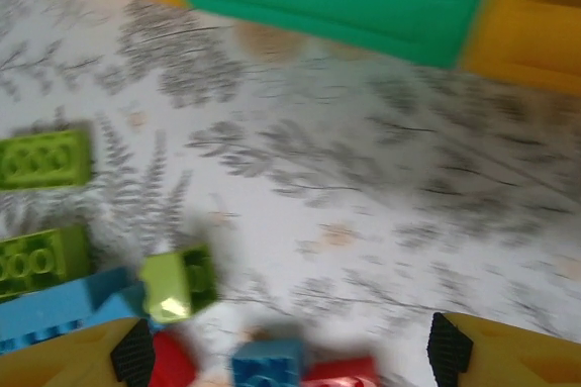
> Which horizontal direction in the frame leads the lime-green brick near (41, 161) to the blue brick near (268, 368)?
Right.
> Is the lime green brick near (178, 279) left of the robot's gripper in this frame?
Yes.
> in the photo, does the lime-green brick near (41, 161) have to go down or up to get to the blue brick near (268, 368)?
Down.
